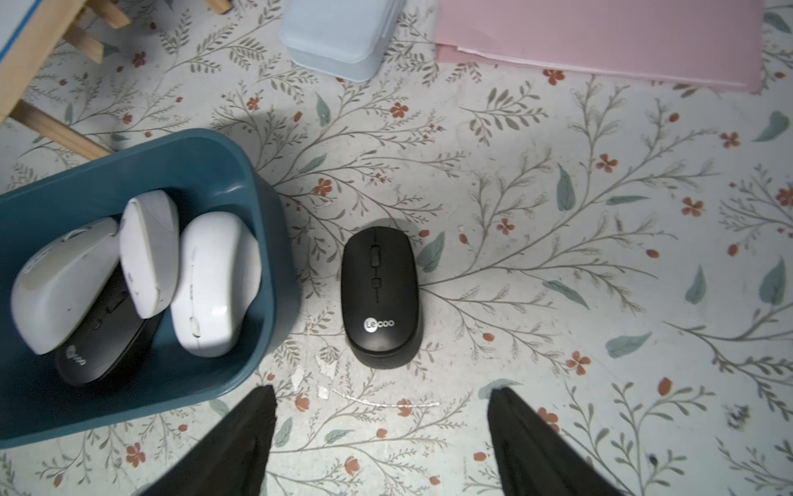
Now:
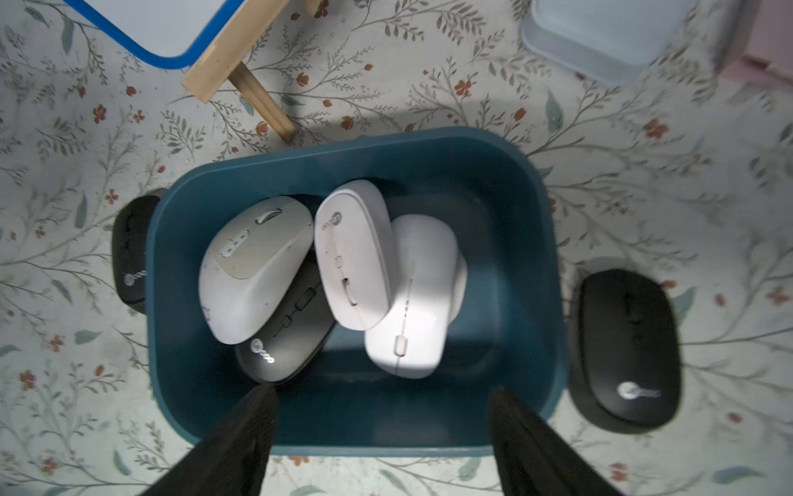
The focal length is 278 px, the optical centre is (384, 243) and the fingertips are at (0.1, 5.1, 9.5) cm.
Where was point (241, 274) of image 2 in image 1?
[34, 285]
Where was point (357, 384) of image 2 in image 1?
[179, 372]
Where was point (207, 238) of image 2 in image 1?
[21, 262]
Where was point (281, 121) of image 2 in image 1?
[96, 153]
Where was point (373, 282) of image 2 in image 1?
[144, 269]
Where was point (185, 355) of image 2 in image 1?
[8, 375]
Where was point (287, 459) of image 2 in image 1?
[125, 462]
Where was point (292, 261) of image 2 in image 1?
[96, 270]
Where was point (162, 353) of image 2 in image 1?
out of view
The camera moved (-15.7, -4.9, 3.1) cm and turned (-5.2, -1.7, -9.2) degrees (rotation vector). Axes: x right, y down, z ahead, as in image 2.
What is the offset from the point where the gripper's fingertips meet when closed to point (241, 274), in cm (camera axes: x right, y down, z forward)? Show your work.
Match in image 1: (34, 285)
Lens distortion: small
Corrected for the turn = (34, 285) rotated by (5.2, 1.7, 9.2) degrees = (55, 205)
Shift in x = 55 - 241 = -186 px
Pixels from centre = 55 - 384 = -329 px
Depth = (focal length * move right - pixels from centre * move ahead) / shift = (278 * (-15.7) - (-329) * 3.1) / (-186) = (-4364.6 - (-1019.9)) / (-186) = -3344.7 / (-186) = 18.0 cm
Right of the camera = (x - centre x) * depth / focal length = (241 - 384) * 18.0 / 278 = -9.3 cm
Down from the camera = (y - centre y) * depth / focal length = (274 - 243) * 18.0 / 278 = 2.0 cm
Offset = (right, down, depth) - fingertips = (-9.3, 2.0, 18.0) - (0.1, 5.1, 9.5) = (-9.4, -3.1, 8.5) cm
Between the fingers? no
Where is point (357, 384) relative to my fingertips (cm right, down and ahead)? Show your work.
Match in image 1: (179, 372)
Lens distortion: small
Corrected for the turn = (179, 372) rotated by (5.2, 1.7, 9.2) degrees = (183, 309)
Shift in x = 183 - 357 = -174 px
Pixels from centre = 183 - 384 = -201 px
Depth = (focal length * move right - pixels from centre * move ahead) / shift = (278 * (-15.7) - (-201) * 3.1) / (-174) = (-4364.6 - (-623.1)) / (-174) = -3741.5 / (-174) = 21.5 cm
Right of the camera ≈ -2.1 cm
Down from the camera ≈ 10.2 cm
Offset = (right, down, depth) - fingertips = (-2.1, 10.2, 21.5) - (0.1, 5.1, 9.5) = (-2.2, 5.1, 12.0) cm
Between the fingers? no
